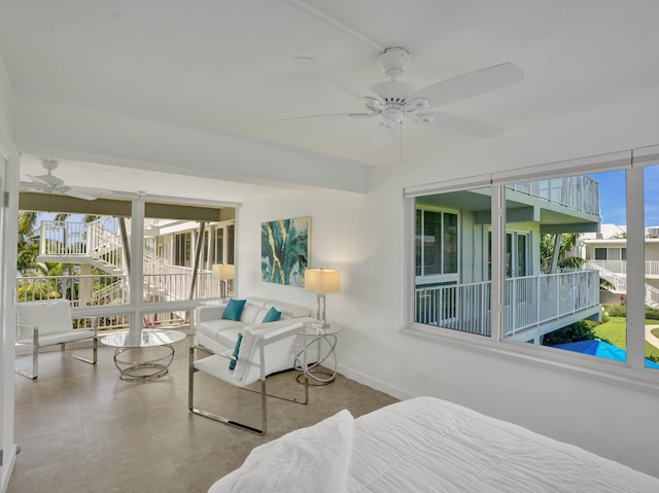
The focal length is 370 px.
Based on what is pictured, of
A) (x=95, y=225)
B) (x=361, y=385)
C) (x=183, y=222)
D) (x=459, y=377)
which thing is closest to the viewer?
(x=459, y=377)

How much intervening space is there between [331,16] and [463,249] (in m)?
2.63

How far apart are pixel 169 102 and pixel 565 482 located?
2.85m

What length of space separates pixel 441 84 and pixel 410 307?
2679 millimetres

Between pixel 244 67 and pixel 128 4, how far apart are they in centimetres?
60

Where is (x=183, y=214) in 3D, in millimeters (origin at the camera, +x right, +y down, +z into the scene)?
(-2600, -570, 6621)

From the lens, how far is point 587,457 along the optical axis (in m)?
1.58

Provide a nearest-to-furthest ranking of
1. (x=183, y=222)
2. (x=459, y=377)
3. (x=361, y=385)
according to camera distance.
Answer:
(x=459, y=377), (x=361, y=385), (x=183, y=222)

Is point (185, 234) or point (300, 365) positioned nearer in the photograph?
point (300, 365)

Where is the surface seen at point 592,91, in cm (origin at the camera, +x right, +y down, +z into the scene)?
(157, -93, 221)

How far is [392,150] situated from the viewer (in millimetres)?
3475

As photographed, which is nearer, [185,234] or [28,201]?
[28,201]

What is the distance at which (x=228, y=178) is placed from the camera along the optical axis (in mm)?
3217

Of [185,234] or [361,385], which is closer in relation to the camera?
[361,385]

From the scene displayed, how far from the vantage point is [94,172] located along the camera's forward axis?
172 inches

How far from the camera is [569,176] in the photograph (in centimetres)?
273

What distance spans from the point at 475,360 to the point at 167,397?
116 inches

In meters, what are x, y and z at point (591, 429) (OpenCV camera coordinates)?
(1.75, 1.22, 2.48)

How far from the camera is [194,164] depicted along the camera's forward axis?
294 centimetres

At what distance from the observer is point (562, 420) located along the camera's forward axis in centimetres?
261

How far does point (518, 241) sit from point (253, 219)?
4.44 metres

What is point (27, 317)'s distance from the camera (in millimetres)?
4598

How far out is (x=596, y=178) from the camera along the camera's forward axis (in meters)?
2.64
